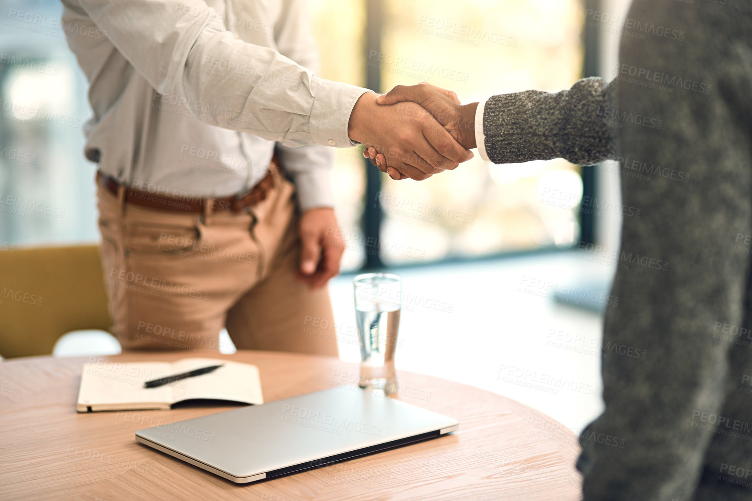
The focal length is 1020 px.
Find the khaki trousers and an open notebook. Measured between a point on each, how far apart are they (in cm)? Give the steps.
Khaki trousers: at (210, 277), depth ≈ 163.3 cm
Open notebook: at (136, 397), depth ≈ 128.0 cm
Offset across the image ≈ 14.7 cm
Depth offset = 163.3 − 128.0 = 35.3 cm
Total distance = √(offset across the image² + depth offset²) = √(14.7² + 35.3²) = 38.2 cm
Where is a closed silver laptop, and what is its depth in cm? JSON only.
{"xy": [296, 433], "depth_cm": 115.4}
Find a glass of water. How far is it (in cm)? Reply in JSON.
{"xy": [378, 329], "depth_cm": 130.5}
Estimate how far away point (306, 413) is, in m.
1.212
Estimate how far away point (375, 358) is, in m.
1.320
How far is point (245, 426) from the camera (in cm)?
117.4
